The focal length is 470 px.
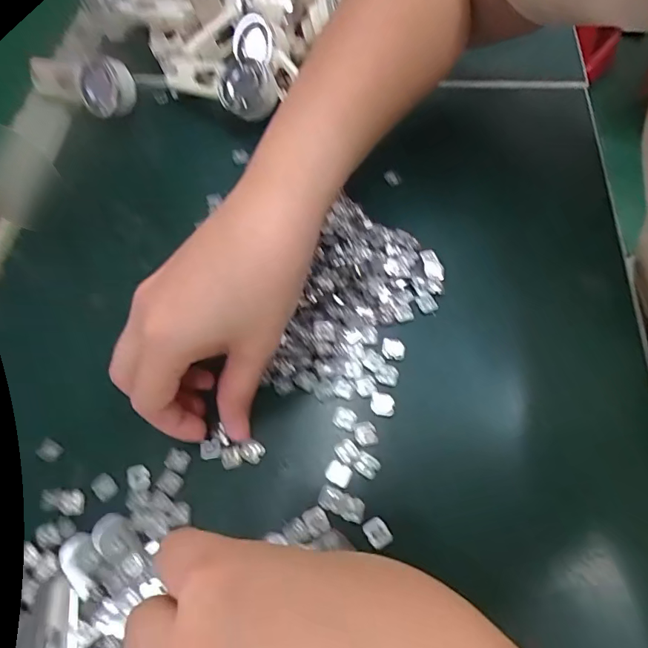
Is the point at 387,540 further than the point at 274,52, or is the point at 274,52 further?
the point at 274,52

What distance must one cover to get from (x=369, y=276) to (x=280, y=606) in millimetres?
201

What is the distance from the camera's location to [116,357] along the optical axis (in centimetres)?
22.9

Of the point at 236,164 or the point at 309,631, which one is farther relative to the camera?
the point at 236,164

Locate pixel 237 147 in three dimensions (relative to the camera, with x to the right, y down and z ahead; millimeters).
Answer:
(-63, -130, 347)

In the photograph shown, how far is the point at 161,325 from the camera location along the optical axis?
0.195 meters

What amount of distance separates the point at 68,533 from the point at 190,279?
0.474 ft

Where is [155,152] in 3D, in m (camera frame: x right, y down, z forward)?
(-0.131, -0.134, 0.369)

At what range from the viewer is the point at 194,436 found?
0.243m

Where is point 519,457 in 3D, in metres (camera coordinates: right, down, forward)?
(0.137, 0.094, 0.331)

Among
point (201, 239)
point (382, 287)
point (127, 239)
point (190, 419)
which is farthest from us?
point (127, 239)

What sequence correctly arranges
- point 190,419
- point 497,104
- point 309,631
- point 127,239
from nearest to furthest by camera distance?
point 309,631 < point 190,419 < point 127,239 < point 497,104

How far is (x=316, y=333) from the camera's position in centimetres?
27.4

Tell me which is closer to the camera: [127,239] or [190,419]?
[190,419]

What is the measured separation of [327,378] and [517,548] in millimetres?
183

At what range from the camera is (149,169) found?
36.7 cm

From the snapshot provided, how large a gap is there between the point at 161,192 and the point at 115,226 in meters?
0.046

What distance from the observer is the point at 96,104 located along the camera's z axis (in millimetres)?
364

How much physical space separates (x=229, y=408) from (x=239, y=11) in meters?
0.330

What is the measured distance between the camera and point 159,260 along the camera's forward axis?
31.1 centimetres

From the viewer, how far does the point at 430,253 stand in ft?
0.965

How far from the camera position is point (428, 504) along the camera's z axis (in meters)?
0.339

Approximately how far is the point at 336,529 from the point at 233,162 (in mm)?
256
